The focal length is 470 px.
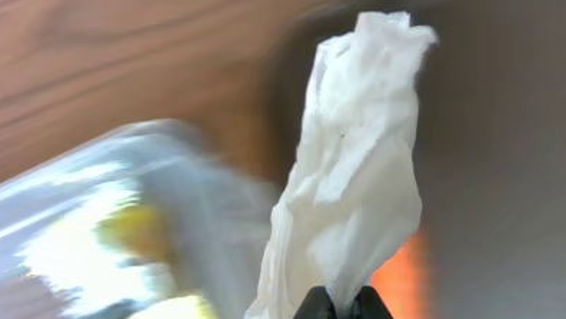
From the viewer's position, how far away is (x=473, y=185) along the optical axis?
0.746 ft

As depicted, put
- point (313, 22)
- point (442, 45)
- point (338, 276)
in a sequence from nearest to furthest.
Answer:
point (338, 276) → point (442, 45) → point (313, 22)

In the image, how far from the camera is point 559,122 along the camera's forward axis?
0.217 m

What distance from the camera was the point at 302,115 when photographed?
0.262 meters

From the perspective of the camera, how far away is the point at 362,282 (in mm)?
91

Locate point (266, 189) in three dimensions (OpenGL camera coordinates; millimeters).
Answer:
(-8, -17, -264)

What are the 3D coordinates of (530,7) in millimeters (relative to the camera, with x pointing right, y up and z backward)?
(132, 81, -229)

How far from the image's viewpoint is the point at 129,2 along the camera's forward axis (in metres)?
0.328

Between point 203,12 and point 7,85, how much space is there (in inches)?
6.20

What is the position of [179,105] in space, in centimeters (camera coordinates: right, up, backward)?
(-6.4, 3.4, -30.1)

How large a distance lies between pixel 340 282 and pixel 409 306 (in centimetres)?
15.5

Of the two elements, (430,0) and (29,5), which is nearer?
(430,0)

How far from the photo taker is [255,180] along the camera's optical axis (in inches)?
10.58

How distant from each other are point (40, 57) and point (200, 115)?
0.454ft

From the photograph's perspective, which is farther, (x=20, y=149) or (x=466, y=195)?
(x=20, y=149)

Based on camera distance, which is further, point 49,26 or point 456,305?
point 49,26

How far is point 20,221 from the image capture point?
23.7cm

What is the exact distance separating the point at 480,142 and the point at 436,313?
0.090 m

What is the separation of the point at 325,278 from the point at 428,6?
0.673 ft

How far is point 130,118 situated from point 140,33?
5.8 cm

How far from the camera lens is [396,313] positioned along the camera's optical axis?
22.1 cm

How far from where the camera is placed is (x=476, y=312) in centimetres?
21.9

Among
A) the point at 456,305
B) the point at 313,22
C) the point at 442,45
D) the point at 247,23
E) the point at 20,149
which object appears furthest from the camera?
the point at 20,149
